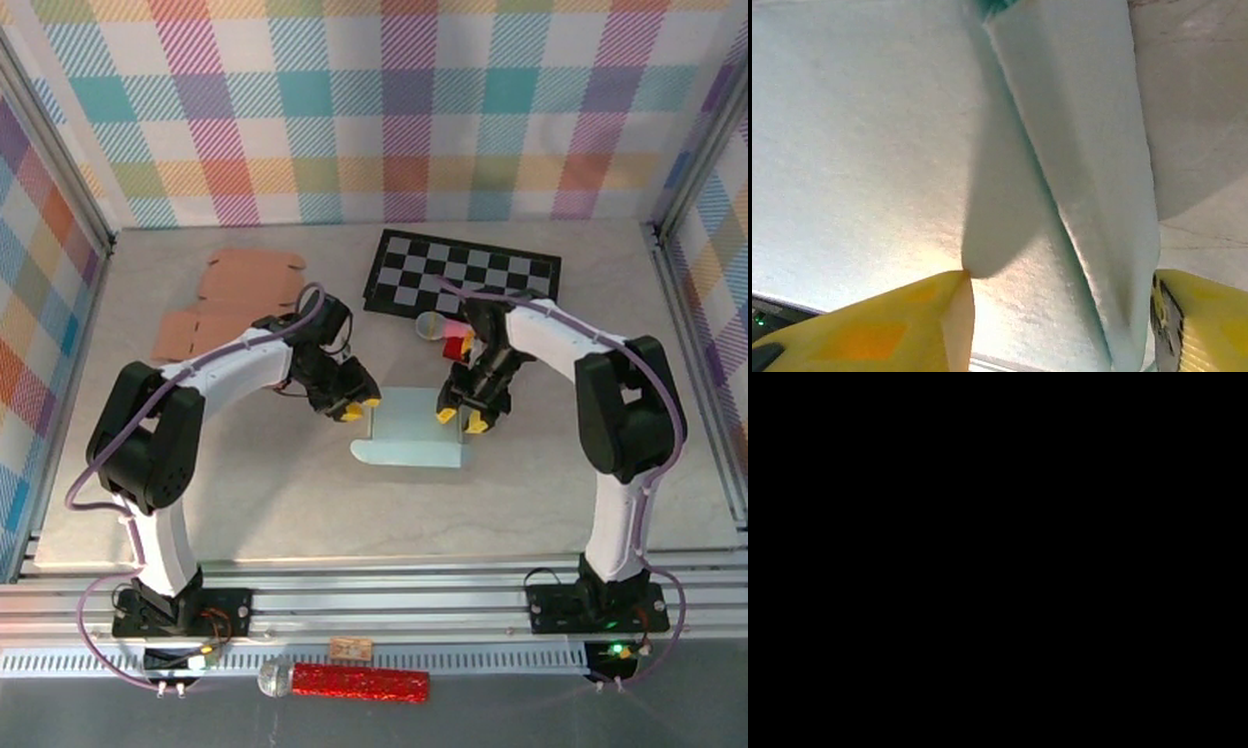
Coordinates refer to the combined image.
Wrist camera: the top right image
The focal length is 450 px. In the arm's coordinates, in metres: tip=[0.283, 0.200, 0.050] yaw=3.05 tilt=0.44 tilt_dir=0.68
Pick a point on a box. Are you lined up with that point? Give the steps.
Box: pixel (832, 134)
Going straight down, the gripper lands at: (1062, 292)
Offset right in the picture ≈ -0.041 m
Offset up in the picture ≈ 0.036 m
Picture right, in the arm's axes = (cos(yaw), sin(yaw)) = (cos(3.05), sin(3.05)) = (-0.996, 0.091)
Picture up, in the arm's axes = (-sin(yaw), cos(yaw)) = (-0.091, -0.996)
Move = offset right * picture right + offset up * picture up = -0.041 * (-0.996, 0.091) + 0.036 * (-0.091, -0.996) = (0.038, -0.040) m
Target = tip + move = (0.283, 0.200) + (0.038, -0.040) = (0.321, 0.160) m
Distance to move = sqrt(0.038^2 + (-0.040)^2) = 0.055 m
Lined up (within 0.02 m)? 0.055 >= 0.02, so no
